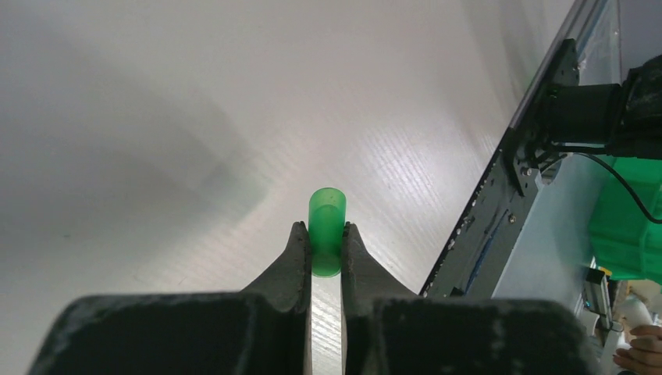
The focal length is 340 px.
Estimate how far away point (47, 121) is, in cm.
11.5
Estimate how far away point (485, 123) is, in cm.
31.6
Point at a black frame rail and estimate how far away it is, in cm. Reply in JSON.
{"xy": [500, 195], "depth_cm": 35.1}
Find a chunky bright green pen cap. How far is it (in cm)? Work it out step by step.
Pixel: (326, 212)
Edges: (327, 187), (327, 277)
Apparent size = 277 − 187 = 90 px
True size ≈ 3.7 cm
Distance = focal length × true size ÷ apparent size = 340 × 3.7 ÷ 90 = 14.0 cm
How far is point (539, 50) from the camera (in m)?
0.371
